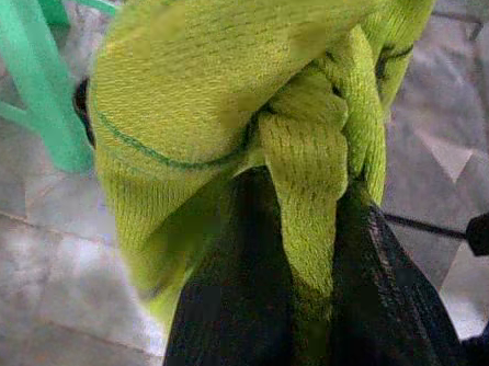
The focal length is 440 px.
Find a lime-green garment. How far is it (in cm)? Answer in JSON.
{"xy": [259, 48], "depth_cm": 6.1}
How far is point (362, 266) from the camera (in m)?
0.061
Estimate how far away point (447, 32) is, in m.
1.012
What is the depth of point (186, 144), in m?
0.073
